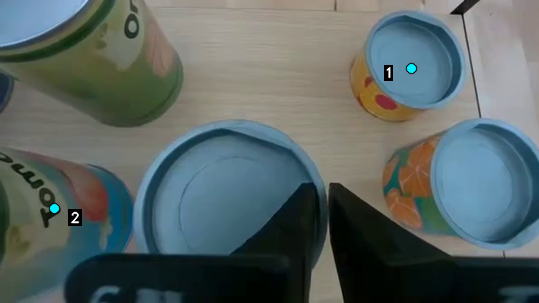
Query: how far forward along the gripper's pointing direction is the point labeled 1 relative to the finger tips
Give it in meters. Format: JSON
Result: {"estimate_m": 0.094}
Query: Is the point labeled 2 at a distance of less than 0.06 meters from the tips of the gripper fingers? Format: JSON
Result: {"estimate": false}
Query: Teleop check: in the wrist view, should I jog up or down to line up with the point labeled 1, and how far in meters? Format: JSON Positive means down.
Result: {"down_m": -0.037}
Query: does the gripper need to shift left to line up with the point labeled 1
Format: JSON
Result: {"estimate": false}
